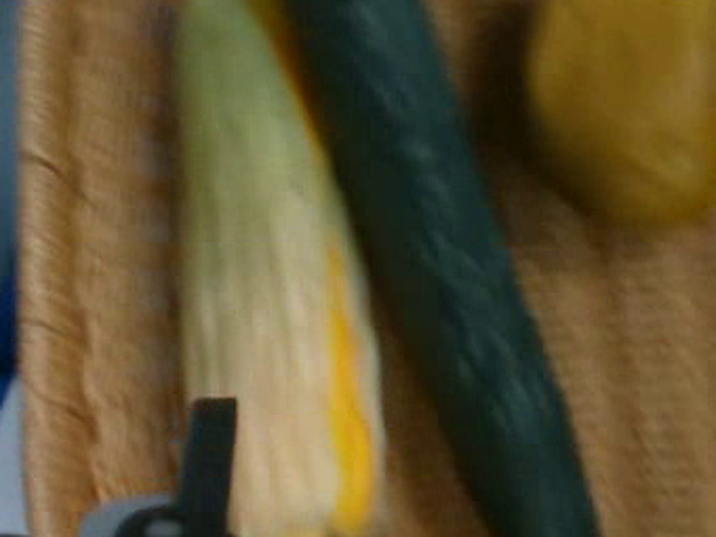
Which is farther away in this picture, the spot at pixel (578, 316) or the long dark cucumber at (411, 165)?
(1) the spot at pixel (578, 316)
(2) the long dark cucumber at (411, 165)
1
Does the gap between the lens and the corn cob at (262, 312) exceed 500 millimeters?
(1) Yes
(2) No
2
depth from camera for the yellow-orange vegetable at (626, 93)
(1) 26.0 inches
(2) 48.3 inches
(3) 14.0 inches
3
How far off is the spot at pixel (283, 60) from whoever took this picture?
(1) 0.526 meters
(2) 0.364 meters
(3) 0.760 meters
2
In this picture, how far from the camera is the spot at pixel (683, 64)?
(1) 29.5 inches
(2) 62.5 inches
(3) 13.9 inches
3
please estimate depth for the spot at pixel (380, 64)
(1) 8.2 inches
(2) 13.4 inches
2
